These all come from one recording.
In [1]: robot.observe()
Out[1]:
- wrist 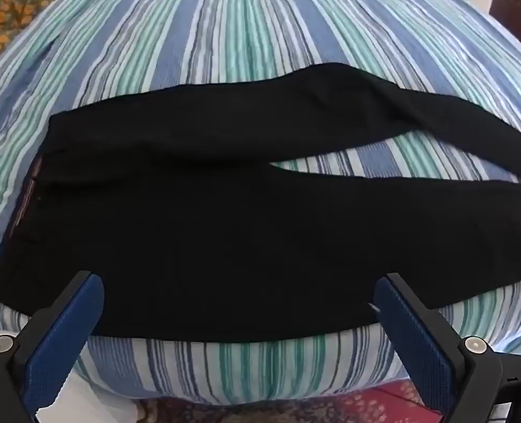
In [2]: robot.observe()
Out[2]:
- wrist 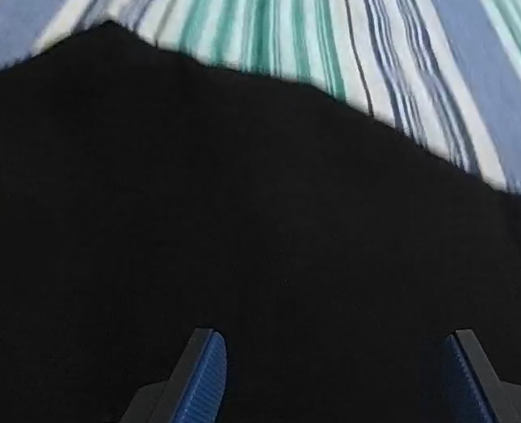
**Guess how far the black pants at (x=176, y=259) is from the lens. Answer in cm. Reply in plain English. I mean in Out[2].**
15.5 centimetres from the camera.

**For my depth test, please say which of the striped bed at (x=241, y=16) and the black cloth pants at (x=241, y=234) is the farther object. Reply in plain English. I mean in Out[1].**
I'd go with the striped bed.

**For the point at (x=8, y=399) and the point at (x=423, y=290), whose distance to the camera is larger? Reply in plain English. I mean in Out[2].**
It would be the point at (x=423, y=290).

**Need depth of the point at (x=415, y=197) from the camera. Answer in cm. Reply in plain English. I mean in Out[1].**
The point at (x=415, y=197) sits about 33.7 centimetres away.

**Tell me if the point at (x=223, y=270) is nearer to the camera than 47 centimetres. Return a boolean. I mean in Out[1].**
true

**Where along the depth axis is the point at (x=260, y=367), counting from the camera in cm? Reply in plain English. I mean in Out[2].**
Estimated at 13.9 centimetres.

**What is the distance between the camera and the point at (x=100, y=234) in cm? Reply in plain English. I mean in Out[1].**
Depth: 32.0 centimetres.

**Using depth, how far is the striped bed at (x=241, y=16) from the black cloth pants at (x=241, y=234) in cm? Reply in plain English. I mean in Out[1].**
It comes to 58.4 centimetres.

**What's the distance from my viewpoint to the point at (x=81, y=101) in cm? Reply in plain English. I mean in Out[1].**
Somewhere near 49.8 centimetres.

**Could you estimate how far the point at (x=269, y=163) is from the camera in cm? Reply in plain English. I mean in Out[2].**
18.4 centimetres, roughly.

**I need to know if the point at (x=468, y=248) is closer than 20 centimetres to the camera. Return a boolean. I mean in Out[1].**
false

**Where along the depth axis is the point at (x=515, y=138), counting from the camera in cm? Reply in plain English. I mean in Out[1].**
Maybe 38.8 centimetres.

